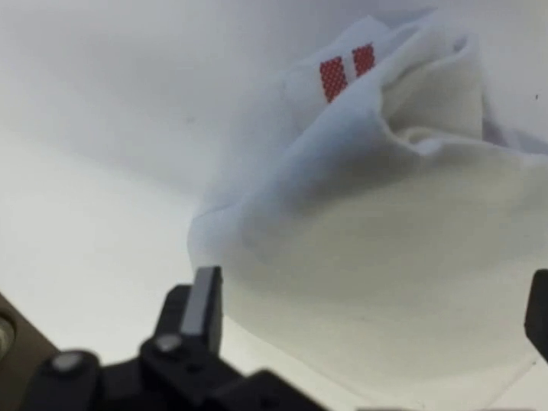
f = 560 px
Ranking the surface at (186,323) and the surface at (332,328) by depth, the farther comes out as the surface at (332,328).
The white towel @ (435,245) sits 9 inches from the camera.
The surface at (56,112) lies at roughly 9 inches from the camera.
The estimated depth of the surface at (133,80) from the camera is 9 inches.
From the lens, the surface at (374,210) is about 9 inches away.
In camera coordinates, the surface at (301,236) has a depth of 9 inches.
